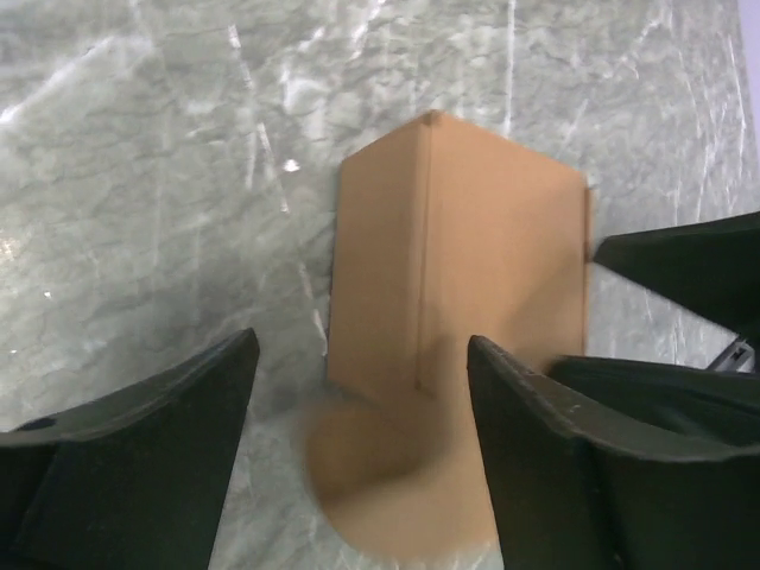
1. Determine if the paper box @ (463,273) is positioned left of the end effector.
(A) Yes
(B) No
B
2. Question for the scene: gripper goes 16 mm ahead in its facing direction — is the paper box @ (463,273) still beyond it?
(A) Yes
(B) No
A
